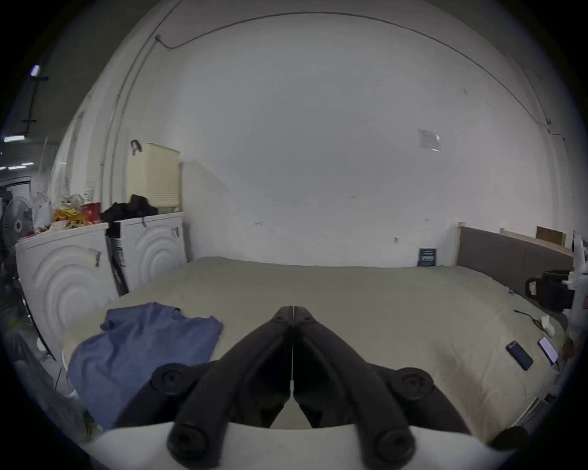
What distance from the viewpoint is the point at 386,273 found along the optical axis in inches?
37.55

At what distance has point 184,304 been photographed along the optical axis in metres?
0.559

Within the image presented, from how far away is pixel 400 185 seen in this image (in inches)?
40.84

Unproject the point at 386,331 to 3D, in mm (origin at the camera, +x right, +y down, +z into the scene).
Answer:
(296, 307, 452)

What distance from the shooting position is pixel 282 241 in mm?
1199

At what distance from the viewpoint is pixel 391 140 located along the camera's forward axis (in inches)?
39.03

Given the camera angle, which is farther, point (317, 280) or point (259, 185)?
point (259, 185)

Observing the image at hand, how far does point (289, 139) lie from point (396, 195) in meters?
0.834

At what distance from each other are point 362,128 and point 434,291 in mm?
1109

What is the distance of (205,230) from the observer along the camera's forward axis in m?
1.266

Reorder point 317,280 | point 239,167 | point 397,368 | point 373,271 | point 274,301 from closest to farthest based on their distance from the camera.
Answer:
point 397,368 < point 274,301 < point 317,280 < point 373,271 < point 239,167

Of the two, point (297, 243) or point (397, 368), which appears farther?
point (297, 243)

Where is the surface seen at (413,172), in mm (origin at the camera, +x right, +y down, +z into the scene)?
(855, -454, 1007)

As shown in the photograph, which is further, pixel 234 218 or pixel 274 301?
pixel 234 218

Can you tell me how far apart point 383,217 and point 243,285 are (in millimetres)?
981

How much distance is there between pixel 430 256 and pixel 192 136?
7.111 feet

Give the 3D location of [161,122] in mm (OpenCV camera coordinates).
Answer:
(-1347, -1154, 1162)

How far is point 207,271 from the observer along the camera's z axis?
930 mm

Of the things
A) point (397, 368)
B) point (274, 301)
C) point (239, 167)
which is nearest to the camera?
point (397, 368)

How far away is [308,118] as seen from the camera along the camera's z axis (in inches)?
40.86

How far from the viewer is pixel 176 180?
110.7 cm

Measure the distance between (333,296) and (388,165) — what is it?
94.7 centimetres

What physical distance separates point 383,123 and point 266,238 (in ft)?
3.953
